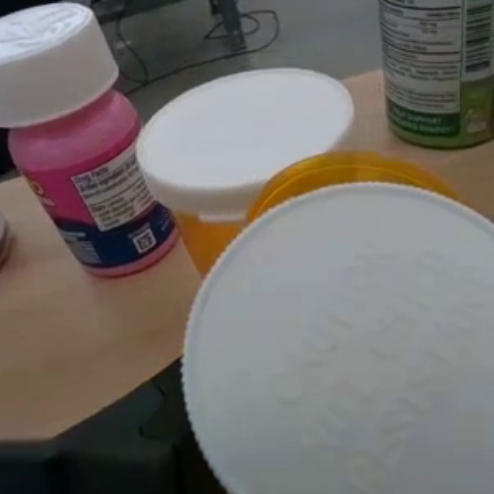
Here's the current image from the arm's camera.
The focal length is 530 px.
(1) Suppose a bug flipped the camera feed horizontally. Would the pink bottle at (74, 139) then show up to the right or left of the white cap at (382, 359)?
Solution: right
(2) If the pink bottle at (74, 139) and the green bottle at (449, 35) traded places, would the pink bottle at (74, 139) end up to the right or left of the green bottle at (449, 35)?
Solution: right
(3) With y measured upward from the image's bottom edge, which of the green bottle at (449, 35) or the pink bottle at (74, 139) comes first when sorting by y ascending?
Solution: the pink bottle
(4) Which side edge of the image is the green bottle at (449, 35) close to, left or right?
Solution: right
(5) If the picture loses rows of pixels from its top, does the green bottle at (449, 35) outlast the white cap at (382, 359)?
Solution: no
